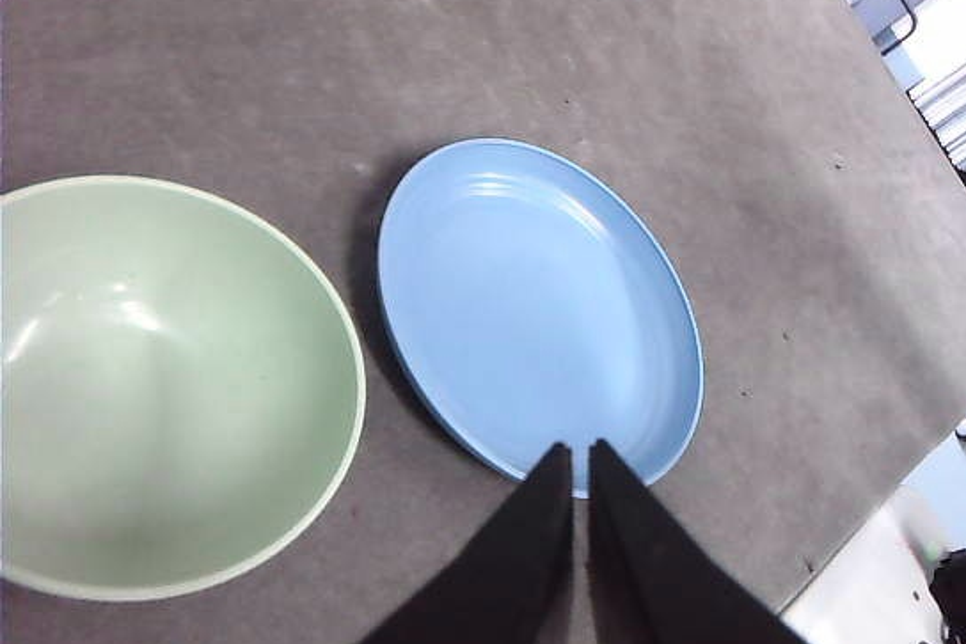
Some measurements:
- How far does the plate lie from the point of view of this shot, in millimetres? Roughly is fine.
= 426
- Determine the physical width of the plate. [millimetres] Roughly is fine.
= 194
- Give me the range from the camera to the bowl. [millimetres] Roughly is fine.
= 296
